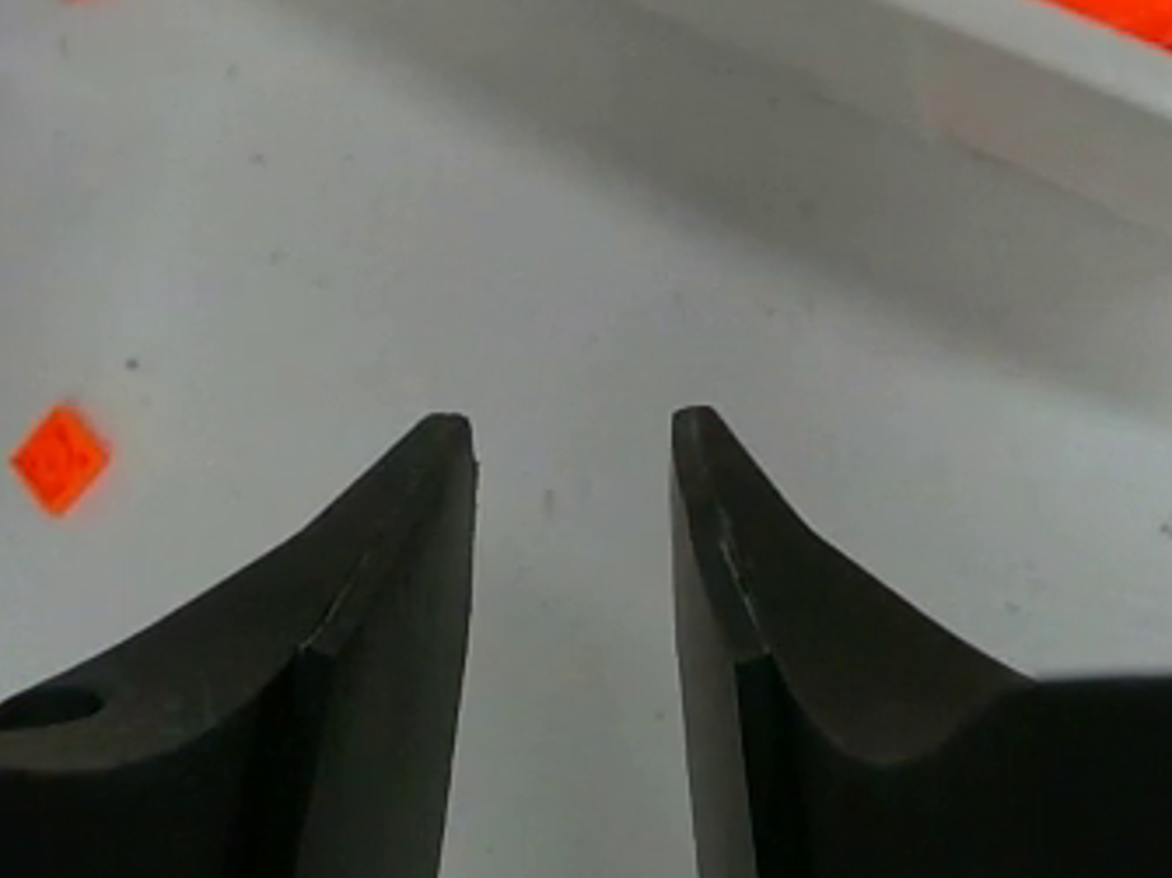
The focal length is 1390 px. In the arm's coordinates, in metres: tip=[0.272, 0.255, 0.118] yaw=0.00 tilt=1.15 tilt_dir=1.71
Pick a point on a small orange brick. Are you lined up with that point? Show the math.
Small orange brick: pixel (64, 452)
Where the gripper would land if lowered straight down: (753, 507)
Error right in the image ≈ -0.139 m
Error up in the image ≈ 0.014 m
Image right, in the arm's axes = (cos(yaw), sin(yaw)) = (cos(0.00), sin(0.00)) = (1.000, 0.000)
Image up, in the arm's axes = (-sin(yaw), cos(yaw)) = (0.000, 1.000)
Move = error right * image right + error up * image up = -0.139 * (1.000, 0.000) + 0.014 * (0.000, 1.000) = (-0.139, 0.014) m
Target = tip + move = (0.272, 0.255) + (-0.139, 0.014) = (0.133, 0.269) m
Length of the move = sqrt((-0.139)^2 + 0.014^2) = 0.140 m
Lined up (within 0.02 m)? 0.140 >= 0.02, so no
